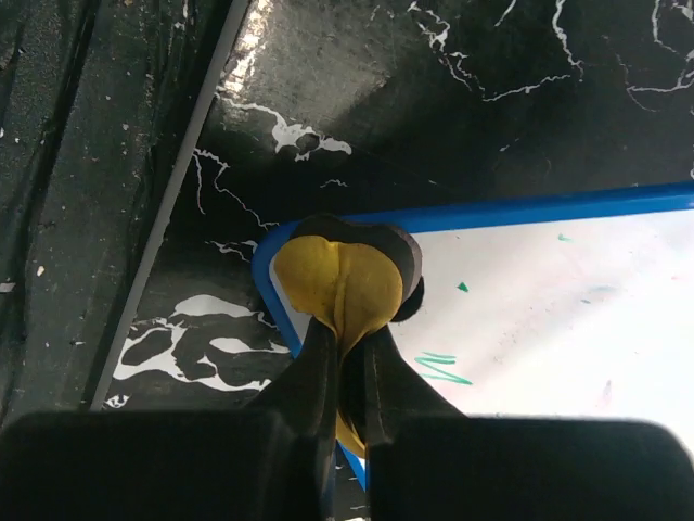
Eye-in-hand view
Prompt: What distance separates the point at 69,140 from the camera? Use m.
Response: approximately 0.130m

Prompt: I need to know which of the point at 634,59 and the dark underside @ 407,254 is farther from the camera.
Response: the point at 634,59

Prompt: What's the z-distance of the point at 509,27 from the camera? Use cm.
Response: approximately 14.8cm

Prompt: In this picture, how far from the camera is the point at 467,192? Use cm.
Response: approximately 17.7cm

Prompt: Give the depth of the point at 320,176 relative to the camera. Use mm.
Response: approximately 150mm

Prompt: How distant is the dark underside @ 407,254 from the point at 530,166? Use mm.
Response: approximately 91mm

